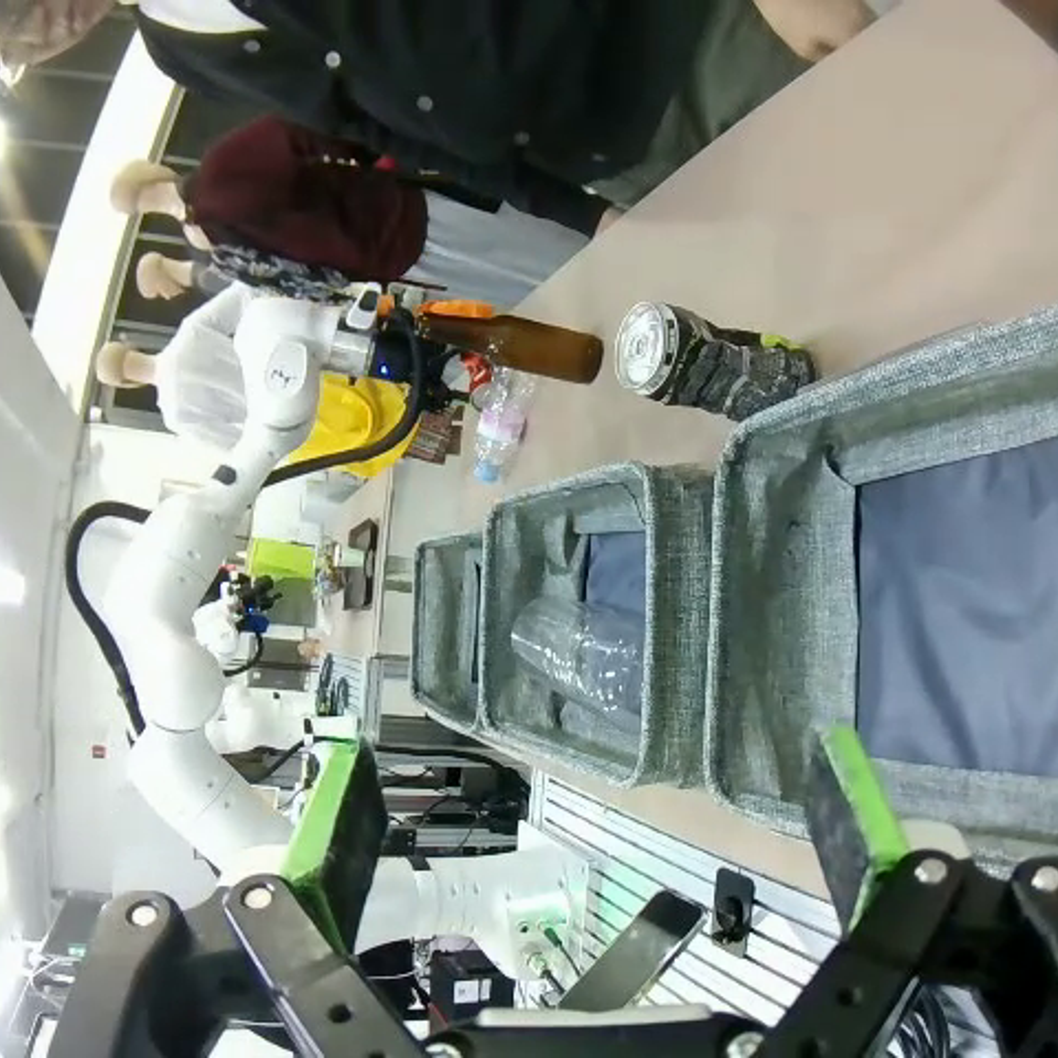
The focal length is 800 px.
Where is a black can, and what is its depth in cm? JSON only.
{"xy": [675, 358], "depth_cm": 44.9}
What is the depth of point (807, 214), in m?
0.525
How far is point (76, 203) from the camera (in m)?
4.744
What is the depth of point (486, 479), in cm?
104.3
